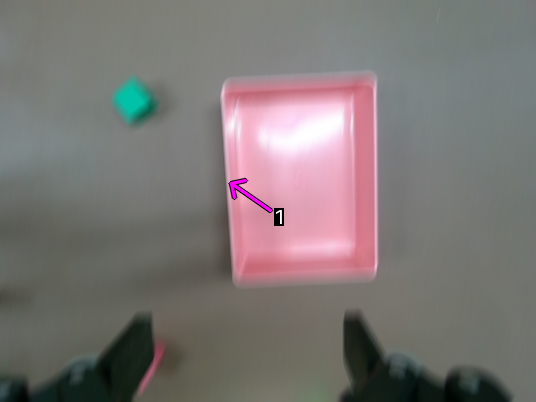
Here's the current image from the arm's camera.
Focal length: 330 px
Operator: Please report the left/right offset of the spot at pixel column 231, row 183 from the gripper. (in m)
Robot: left by 0.050m
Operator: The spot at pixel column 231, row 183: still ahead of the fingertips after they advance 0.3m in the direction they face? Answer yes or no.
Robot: yes
